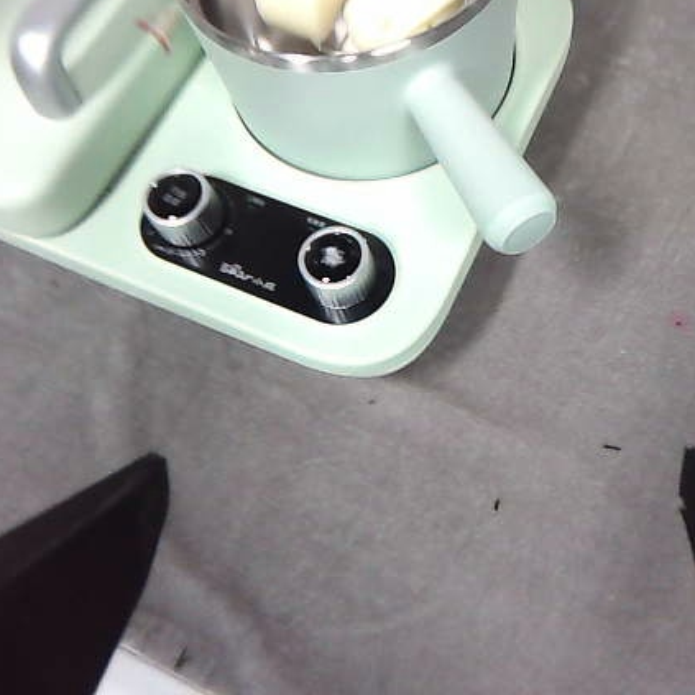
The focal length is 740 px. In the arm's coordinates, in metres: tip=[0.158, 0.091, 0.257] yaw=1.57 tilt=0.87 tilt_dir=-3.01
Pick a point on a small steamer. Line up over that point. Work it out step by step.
Small steamer: pixel (360, 119)
Going straight down, the gripper lands at: (498, 613)
Error right in the image: about -0.049 m
Error up in the image: about 0.192 m
Image right, in the arm's axes = (cos(yaw), sin(yaw)) = (cos(1.57), sin(1.57)) = (0.001, 1.000)
Image up, in the arm's axes = (-sin(yaw), cos(yaw)) = (-1.000, 0.001)
Move = error right * image right + error up * image up = -0.049 * (0.001, 1.000) + 0.192 * (-1.000, 0.001) = (-0.192, -0.049) m
Goal = tip + move = (0.158, 0.091) + (-0.192, -0.049) = (-0.034, 0.042) m
Distance to move = sqrt((-0.192)^2 + (-0.049)^2) = 0.198 m
Lined up before moving (within 0.02 m)? 0.198 >= 0.02, so no
